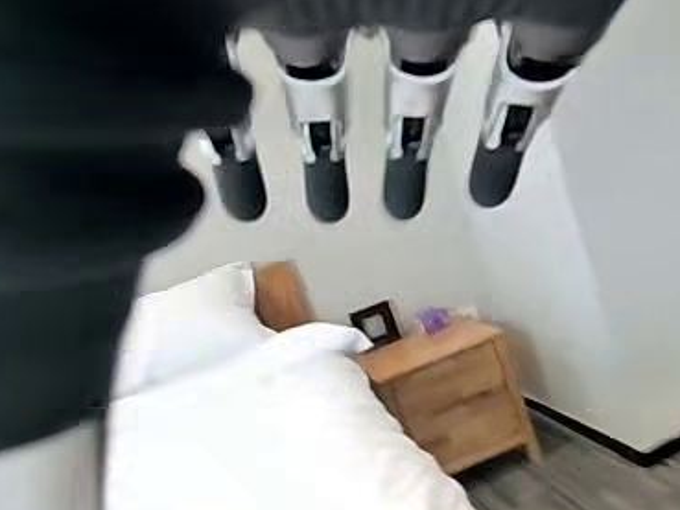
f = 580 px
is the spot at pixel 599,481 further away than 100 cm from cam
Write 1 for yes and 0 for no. 1
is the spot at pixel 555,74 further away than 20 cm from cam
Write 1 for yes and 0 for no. 0
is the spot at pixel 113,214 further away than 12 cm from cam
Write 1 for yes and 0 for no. 0
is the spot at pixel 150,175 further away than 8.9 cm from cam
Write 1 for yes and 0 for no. 0
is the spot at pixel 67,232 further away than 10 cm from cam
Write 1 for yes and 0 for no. 0
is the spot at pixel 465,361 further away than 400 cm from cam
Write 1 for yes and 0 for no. 0
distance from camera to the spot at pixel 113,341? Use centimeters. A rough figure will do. around 7 cm
